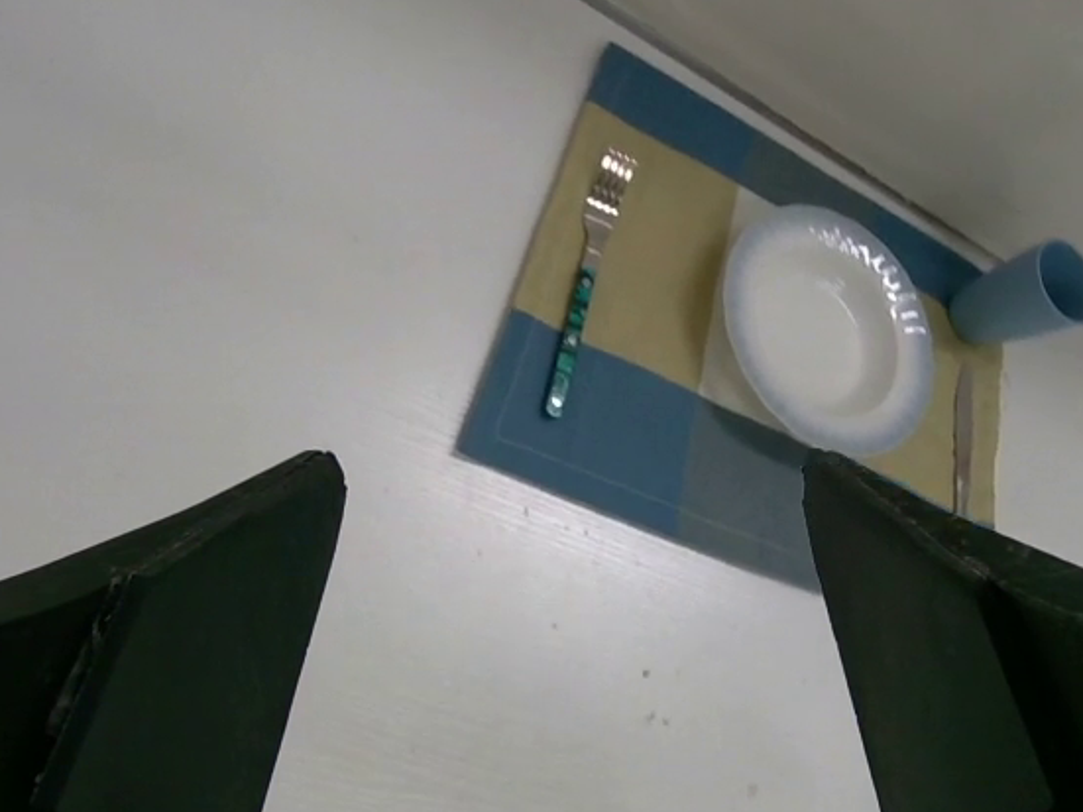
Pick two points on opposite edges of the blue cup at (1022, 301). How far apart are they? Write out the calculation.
True size ≈ 6.8 cm
Edges: (1009, 260), (1034, 335)
Size in the image = sqrt((1034 - 1009)^2 + (335 - 260)^2) = 79 px
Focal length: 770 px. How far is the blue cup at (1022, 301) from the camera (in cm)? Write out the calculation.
Distance from the camera = focal length * true size / size in the image = 770 * 6.8 / 79 = 66.3 cm
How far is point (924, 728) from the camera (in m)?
0.096
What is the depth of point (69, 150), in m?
0.438
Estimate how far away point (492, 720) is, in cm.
45.0
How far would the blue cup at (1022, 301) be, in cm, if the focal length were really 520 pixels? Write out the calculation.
Distance from the camera = focal length * true size / size in the image = 520 * 6.8 / 79 = 44.8 cm
